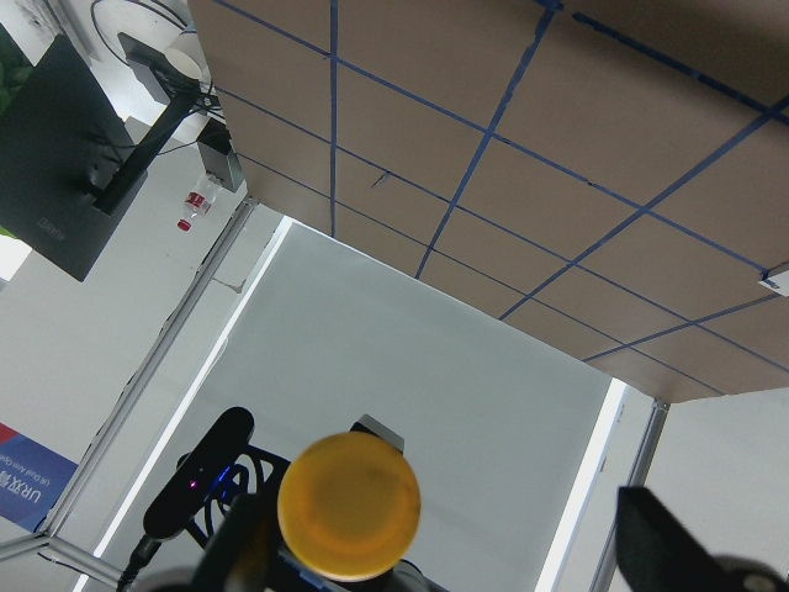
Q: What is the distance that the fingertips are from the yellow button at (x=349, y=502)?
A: I'd put it at 0.025 m.
